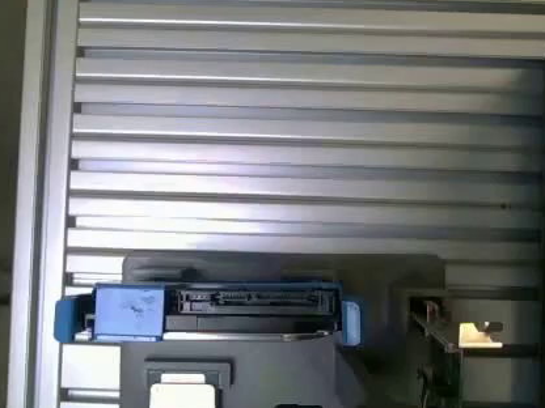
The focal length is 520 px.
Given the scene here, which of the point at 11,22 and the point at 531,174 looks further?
the point at 11,22

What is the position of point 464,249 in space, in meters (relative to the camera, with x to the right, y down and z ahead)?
(0.129, 0.031, 0.350)

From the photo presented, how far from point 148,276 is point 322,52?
194 mm

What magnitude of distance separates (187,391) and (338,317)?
0.539 ft

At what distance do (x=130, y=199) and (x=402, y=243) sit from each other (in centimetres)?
18.8

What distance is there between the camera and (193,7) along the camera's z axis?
0.364 meters

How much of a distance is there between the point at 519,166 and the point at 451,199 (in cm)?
5.2

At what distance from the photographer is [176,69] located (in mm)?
360

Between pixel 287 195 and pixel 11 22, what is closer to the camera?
pixel 287 195

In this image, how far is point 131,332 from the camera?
0.186 meters

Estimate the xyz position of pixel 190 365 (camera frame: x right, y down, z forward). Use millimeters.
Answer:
(-52, 103, 323)

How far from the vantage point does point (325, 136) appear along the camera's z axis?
35.6 centimetres

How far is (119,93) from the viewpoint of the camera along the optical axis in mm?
359

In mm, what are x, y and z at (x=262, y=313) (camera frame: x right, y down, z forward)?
(-4, 41, 193)

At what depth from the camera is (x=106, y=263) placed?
349 mm

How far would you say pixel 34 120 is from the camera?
35.1 cm

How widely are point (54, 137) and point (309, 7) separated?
199mm

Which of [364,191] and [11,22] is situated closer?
[364,191]

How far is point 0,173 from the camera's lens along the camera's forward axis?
121.0 cm

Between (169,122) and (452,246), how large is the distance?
0.692 ft

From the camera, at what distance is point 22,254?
1.131 feet
